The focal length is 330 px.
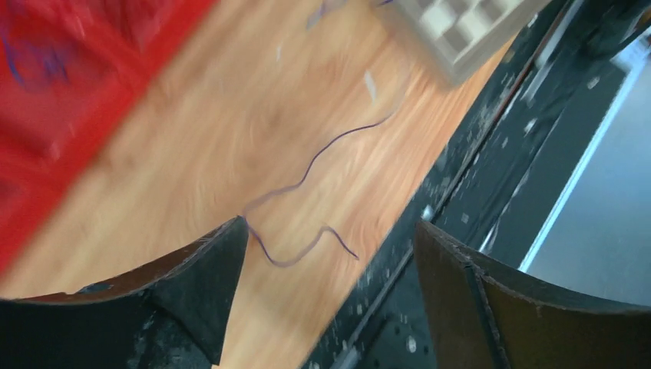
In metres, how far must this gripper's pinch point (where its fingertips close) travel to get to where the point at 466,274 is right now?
0.069

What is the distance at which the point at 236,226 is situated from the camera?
136 millimetres

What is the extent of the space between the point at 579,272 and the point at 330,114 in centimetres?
36.3

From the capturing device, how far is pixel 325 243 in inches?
14.04

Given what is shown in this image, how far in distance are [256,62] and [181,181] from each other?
0.146 m

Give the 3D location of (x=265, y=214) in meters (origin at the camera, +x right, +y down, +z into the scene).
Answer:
(-0.069, 0.028, 0.346)

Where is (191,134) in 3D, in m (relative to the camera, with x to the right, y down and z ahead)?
(-0.143, -0.054, 0.337)

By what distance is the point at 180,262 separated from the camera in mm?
93

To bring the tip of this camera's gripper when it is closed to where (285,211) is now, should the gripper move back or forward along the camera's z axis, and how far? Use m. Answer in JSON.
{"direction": "forward", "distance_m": 0.201}

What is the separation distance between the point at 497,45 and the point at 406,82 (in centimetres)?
11.3

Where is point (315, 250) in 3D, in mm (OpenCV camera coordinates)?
(-18, 67, 354)

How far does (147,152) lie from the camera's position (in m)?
0.328

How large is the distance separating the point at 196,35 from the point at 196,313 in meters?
0.330

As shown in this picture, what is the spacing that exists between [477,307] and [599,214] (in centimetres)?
44.6

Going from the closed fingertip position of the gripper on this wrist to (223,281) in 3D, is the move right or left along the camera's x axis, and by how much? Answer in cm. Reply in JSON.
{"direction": "left", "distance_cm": 3.8}

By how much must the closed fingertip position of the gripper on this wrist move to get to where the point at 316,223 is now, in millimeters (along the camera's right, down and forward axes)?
(-15, 21, 207)

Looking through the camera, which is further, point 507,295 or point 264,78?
point 264,78

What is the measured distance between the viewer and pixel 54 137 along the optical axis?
0.309m

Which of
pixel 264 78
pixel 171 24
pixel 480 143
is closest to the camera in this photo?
pixel 171 24

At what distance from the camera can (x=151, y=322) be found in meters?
0.071

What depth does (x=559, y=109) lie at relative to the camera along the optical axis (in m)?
0.415

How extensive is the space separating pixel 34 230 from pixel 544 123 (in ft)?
1.808

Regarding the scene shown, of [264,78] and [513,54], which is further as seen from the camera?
[513,54]

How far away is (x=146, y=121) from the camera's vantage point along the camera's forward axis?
0.329 metres

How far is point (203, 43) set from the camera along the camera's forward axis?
34.3cm

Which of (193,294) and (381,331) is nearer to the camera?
(193,294)

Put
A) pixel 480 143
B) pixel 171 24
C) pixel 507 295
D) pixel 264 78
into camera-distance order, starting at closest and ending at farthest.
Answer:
1. pixel 507 295
2. pixel 171 24
3. pixel 264 78
4. pixel 480 143
